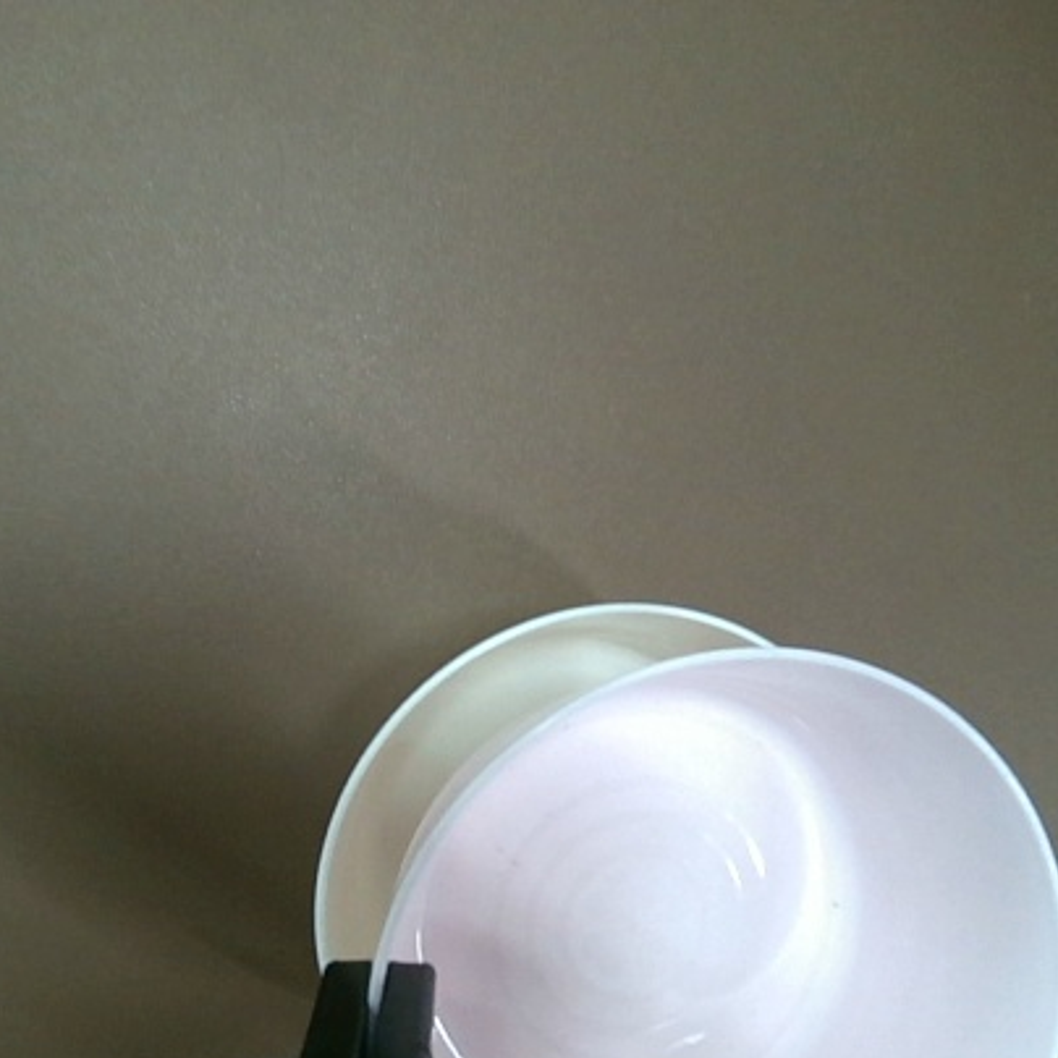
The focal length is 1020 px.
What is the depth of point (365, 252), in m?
0.216
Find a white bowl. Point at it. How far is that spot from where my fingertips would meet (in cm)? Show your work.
Where the fingertips would meet: at (376, 1023), depth ≈ 16.4 cm
White bowl: at (373, 813), depth ≈ 22.4 cm
Forward = object depth − fingertip depth = 22.4 − 16.4 = 6.0 cm
Right of the fingertips ≈ -0.4 cm
Down from the fingertips ≈ -2.4 cm
Distance = √(forward² + right² + down²) = √(6.0² + (-0.4)² + (-2.4)²) = 6.5 cm
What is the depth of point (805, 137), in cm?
22.8
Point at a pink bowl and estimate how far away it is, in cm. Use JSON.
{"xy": [747, 917], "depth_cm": 19.7}
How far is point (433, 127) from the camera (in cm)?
21.4
